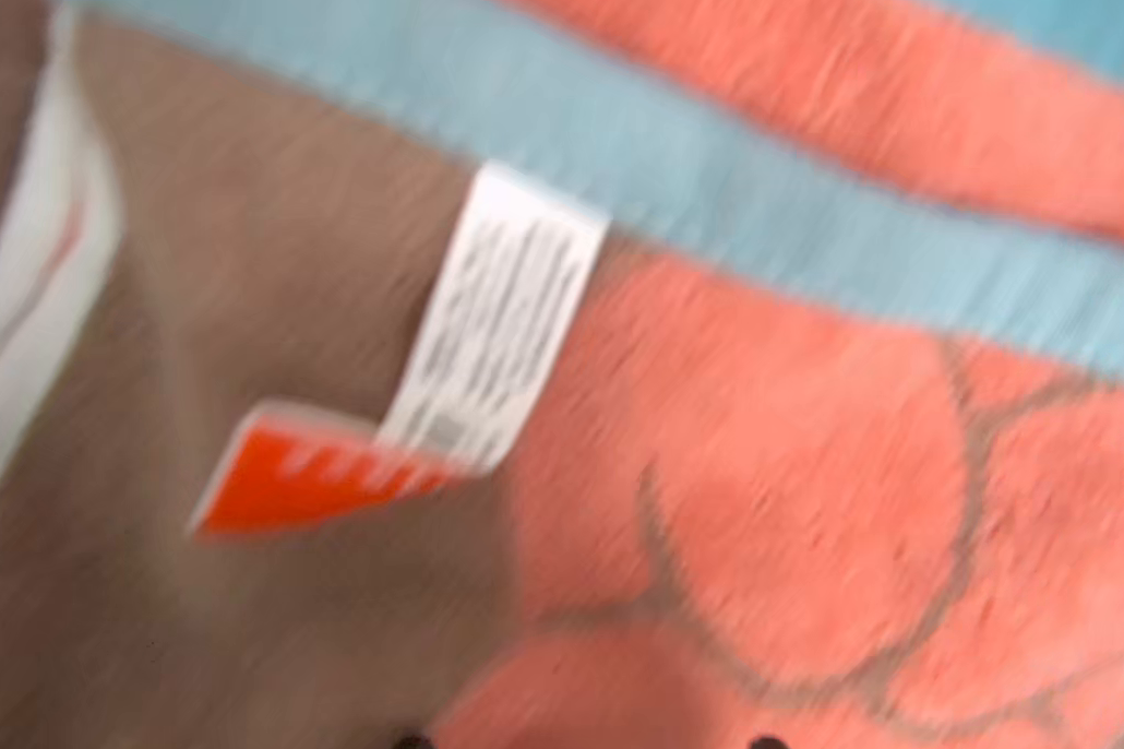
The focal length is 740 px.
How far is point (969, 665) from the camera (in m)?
0.11
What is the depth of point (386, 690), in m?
0.10
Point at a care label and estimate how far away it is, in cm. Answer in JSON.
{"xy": [526, 242], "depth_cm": 8.3}
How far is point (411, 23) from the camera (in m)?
0.08
